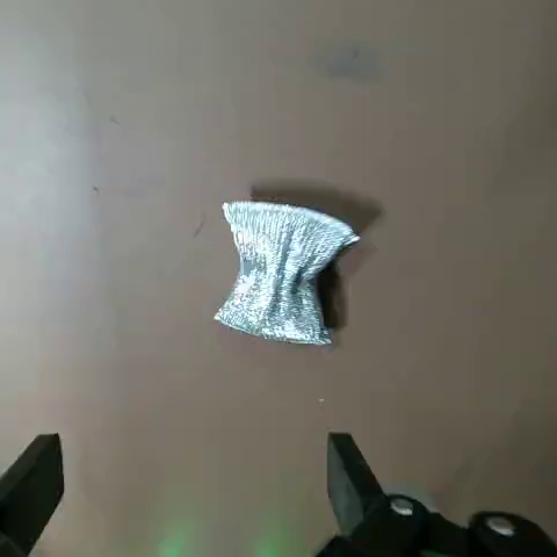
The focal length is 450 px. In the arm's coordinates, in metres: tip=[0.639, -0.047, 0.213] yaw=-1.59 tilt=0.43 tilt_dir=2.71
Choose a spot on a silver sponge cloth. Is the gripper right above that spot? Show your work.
Silver sponge cloth: at (284, 243)
Going straight down, the gripper lands at: (260, 224)
Gap right in the picture: about 0.018 m
Gap up in the picture: about -0.012 m
Picture right, in the arm's axes = (cos(yaw), sin(yaw)) = (cos(-1.59), sin(-1.59)) = (-0.019, -1.000)
Picture up, in the arm's axes = (-sin(yaw), cos(yaw)) = (1.000, -0.019)
Move = gap right * picture right + gap up * picture up = 0.018 * (-0.019, -1.000) + (-0.012) * (1.000, -0.019) = (-0.012, -0.018) m
Target = tip + move = (0.639, -0.047) + (-0.012, -0.018) = (0.627, -0.065) m
Distance to move = sqrt((-0.012)^2 + (-0.018)^2) = 0.022 m
Lined up (within 0.02 m)? 0.022 >= 0.02, so no
